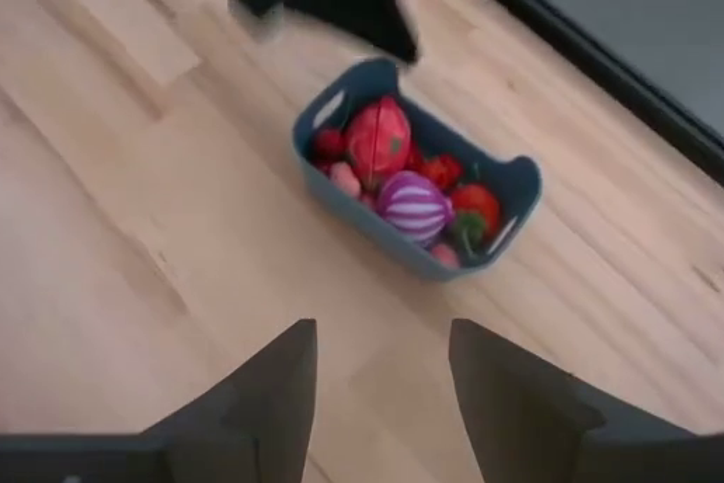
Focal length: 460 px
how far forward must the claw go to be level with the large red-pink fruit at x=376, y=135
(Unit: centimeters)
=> 22.7
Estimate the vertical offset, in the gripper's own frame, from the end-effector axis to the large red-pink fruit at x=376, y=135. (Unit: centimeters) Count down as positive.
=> -2.3
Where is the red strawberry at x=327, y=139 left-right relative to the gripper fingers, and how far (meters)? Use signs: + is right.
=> -0.025
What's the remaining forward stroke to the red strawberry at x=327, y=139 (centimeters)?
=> 23.3
